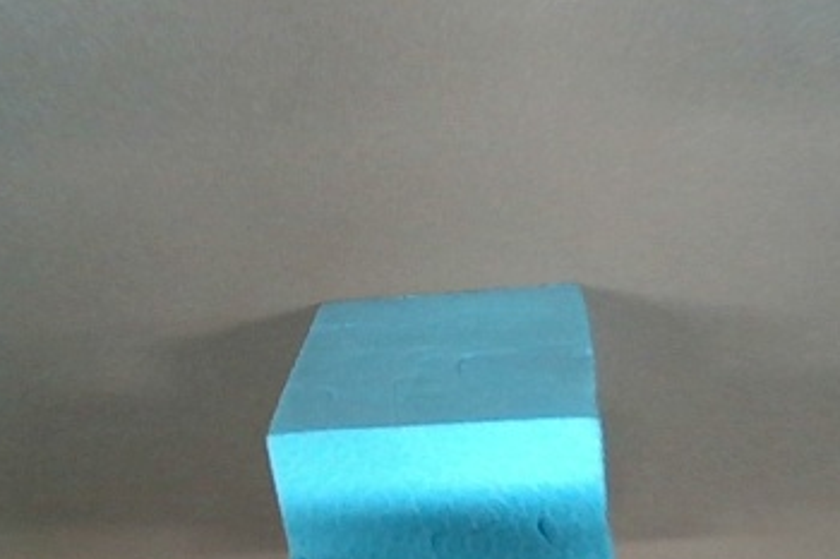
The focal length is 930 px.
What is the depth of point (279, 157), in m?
0.199
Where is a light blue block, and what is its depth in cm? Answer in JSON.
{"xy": [438, 447], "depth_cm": 15.3}
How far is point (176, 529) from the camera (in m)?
0.238
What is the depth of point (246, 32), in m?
0.189
